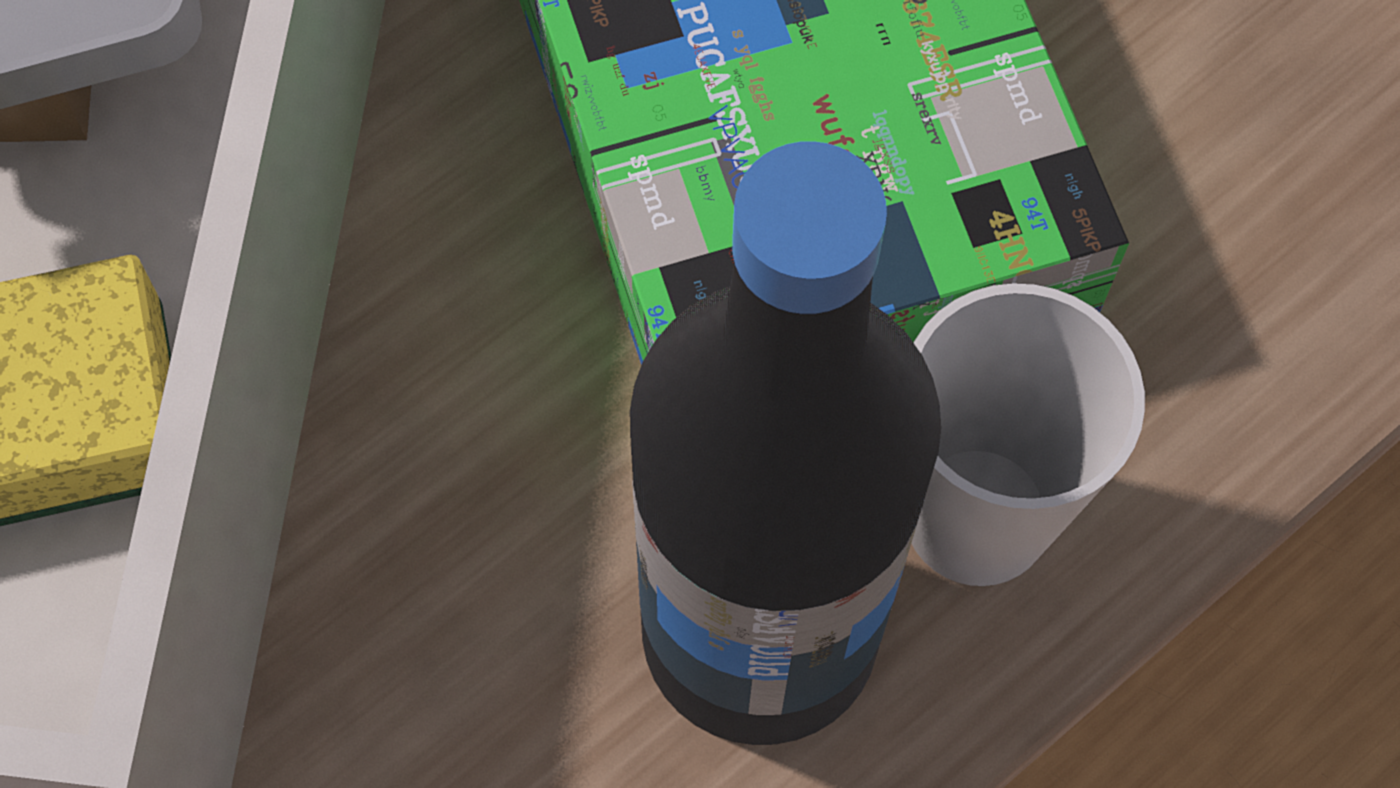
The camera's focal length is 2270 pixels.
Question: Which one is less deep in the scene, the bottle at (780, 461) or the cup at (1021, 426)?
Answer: the bottle

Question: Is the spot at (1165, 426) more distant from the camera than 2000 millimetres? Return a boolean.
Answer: false

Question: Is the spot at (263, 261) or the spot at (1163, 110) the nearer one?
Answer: the spot at (263, 261)

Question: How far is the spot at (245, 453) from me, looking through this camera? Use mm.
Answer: 675 millimetres

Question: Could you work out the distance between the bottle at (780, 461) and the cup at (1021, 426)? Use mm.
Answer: 225 millimetres

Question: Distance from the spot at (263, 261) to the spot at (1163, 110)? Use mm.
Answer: 323 millimetres

